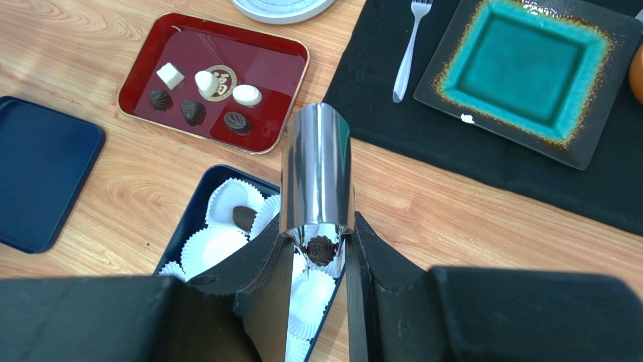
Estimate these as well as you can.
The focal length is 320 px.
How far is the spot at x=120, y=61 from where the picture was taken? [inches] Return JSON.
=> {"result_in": 18.7}
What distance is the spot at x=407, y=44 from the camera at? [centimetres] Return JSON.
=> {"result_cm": 42.9}
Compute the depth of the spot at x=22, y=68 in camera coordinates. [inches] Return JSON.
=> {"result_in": 19.3}
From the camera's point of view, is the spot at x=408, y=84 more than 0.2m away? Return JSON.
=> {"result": true}
